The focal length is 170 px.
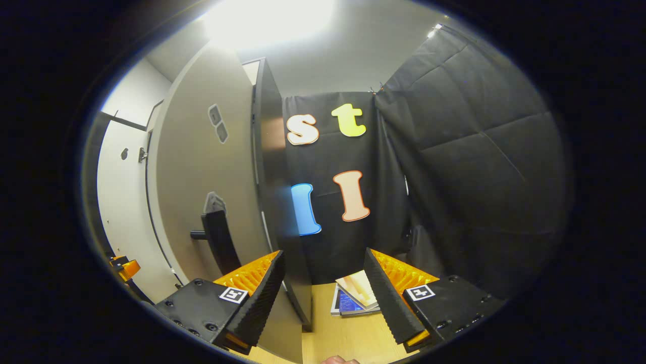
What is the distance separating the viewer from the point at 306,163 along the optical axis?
2.769 ft

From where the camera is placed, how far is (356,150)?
905 millimetres

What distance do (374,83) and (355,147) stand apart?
697 millimetres

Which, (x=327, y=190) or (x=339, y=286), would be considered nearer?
(x=339, y=286)

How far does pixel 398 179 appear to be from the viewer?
83.3 centimetres

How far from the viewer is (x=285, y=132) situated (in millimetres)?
840

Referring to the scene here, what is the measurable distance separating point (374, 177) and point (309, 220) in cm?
46.4

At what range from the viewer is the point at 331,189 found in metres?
0.846

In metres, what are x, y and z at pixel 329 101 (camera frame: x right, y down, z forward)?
(0.040, -0.648, 0.950)

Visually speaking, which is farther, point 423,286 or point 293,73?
point 293,73

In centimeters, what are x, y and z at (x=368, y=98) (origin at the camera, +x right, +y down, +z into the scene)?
(32.1, -71.4, 97.4)

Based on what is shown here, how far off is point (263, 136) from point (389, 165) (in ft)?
2.513

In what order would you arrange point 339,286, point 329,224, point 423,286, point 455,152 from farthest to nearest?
point 329,224 > point 339,286 > point 455,152 > point 423,286

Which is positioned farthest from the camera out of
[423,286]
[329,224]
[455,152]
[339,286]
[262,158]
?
[329,224]

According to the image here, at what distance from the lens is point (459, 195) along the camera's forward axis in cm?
43.8

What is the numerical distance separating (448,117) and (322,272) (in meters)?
1.032

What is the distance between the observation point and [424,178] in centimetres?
64.7

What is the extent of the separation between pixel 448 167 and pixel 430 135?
0.173 m

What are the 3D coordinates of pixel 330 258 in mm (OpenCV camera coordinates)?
(38, 446, 787)

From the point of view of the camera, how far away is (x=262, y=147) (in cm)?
30.6

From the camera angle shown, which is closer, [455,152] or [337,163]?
[455,152]

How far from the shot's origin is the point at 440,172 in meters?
0.530

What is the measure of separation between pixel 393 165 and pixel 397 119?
1.002ft
